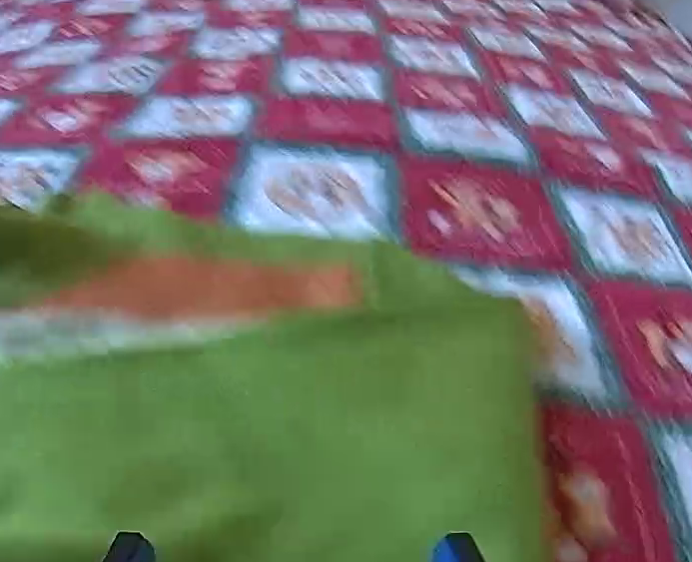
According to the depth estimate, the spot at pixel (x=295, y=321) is 9.2 inches from the camera.
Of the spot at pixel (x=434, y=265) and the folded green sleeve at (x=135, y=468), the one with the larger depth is the spot at pixel (x=434, y=265).
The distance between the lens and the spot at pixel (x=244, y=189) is 13.0 inches.
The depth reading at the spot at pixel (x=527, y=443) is 7.3 inches.
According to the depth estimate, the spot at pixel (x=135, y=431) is 7.2 inches from the camera.
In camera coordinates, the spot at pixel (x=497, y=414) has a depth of 7.7 inches.
